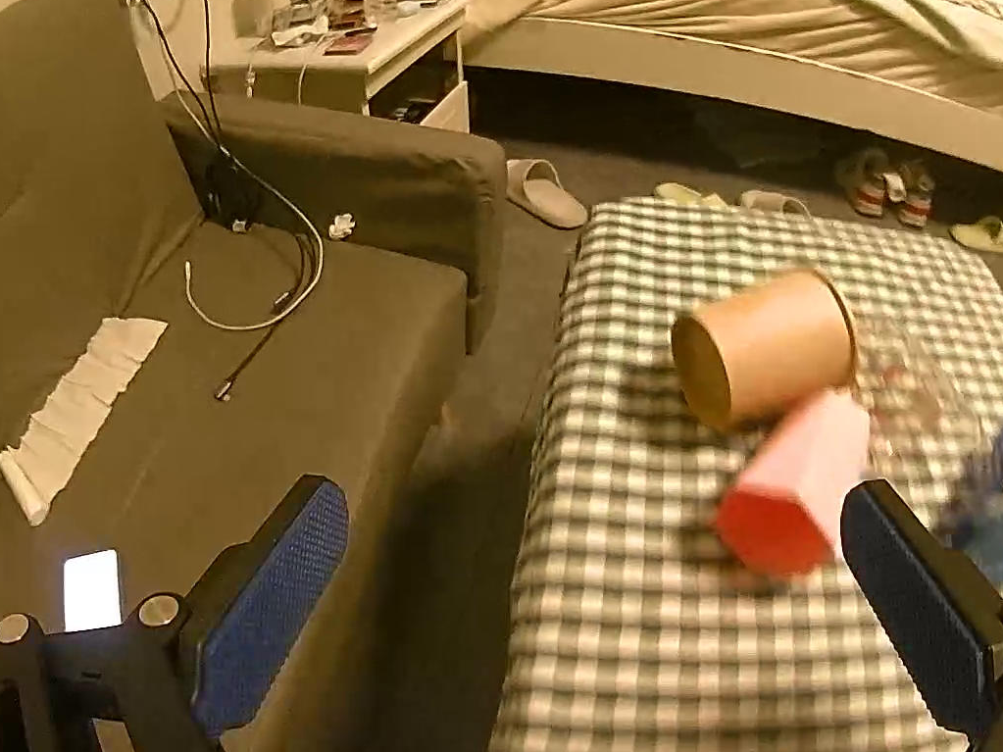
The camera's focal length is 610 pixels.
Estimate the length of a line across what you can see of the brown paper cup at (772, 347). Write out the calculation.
Actual span ~ 10.9 cm
Opposite edges: (681, 383), (851, 316)
Span in pixels = sqrt((851 - 681)**2 + (383 - 316)**2) = 183 px
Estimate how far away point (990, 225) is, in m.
1.433
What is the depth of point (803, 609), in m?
0.277
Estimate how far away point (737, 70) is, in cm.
126.8
